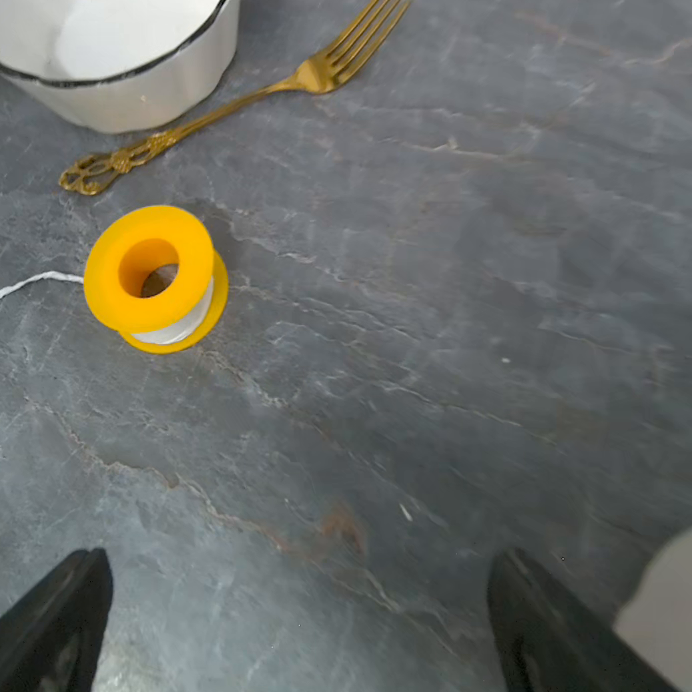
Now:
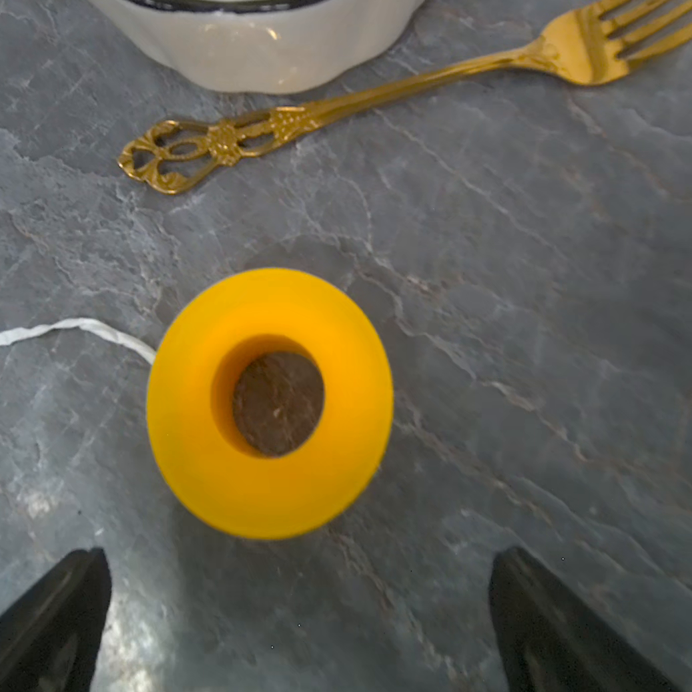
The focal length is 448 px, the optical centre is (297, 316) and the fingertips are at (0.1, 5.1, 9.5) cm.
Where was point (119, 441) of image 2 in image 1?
[75, 334]
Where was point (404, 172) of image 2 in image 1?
[228, 156]
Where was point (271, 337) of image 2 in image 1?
[149, 241]
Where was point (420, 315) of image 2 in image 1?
[245, 229]
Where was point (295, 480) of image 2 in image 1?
[170, 300]
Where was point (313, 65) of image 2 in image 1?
[167, 107]
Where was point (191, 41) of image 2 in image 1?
[93, 106]
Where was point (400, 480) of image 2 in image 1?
[241, 315]
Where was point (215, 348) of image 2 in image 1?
[118, 252]
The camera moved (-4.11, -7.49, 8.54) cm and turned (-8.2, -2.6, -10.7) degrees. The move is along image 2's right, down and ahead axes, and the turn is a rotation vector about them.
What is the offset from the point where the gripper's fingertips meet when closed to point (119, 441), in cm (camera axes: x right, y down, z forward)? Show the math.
In image 1: (75, 334)
Lens distortion: small
Without the rotation = (75, 334) rotated by (8.2, 2.6, 10.7) degrees = (104, 231)
Parallax in y = 231 - 441 = -210 px
Pixels from centre = 231 - 316 = -85 px
Depth = (focal length * move down - pixels from centre * move ahead) / parallax = (448 * (-7.49) - (-85) * 8.54) / (-210) = (-3355.52 - (-725.9)) / (-210) = -2629.62 / (-210) = 12.5 cm
Right of the camera: about -5.0 cm
Down from the camera: about 3.3 cm
Offset = (right, down, depth) - fingertips = (-5.0, 3.3, 12.5) - (0.1, 5.1, 9.5) = (-5.1, -1.8, 3.0) cm
Would the fingertips close on that exact spot? no
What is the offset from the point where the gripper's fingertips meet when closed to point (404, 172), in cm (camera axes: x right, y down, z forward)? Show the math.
In image 1: (228, 156)
Lens distortion: small
Without the rotation = (228, 156) rotated by (8.2, 2.6, 10.7) degrees = (284, 72)
Parallax in x = 284 - 404 = -120 px
Pixels from centre = 284 - 297 = -13 px
Depth = (focal length * move right - pixels from centre * move ahead) / parallax = (448 * (-4.11) - (-13) * 8.54) / (-120) = (-1841.28 - (-111.02)) / (-120) = -1730.26 / (-120) = 14.4 cm
Right of the camera: about 3.4 cm
Down from the camera: about -4.3 cm
Offset = (right, down, depth) - fingertips = (3.4, -4.3, 14.4) - (0.1, 5.1, 9.5) = (3.3, -9.4, 4.9) cm
Would the fingertips close on that exact spot? no
